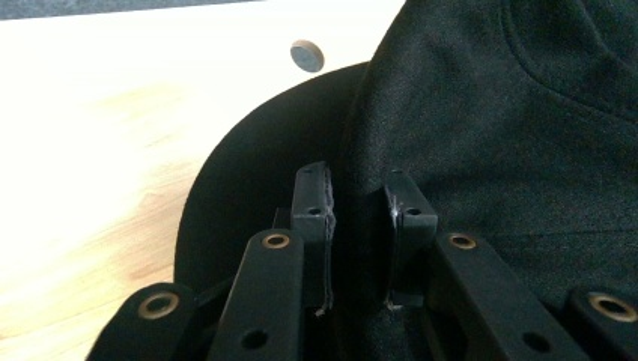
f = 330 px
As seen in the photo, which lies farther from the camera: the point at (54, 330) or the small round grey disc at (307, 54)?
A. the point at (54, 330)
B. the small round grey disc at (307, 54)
B
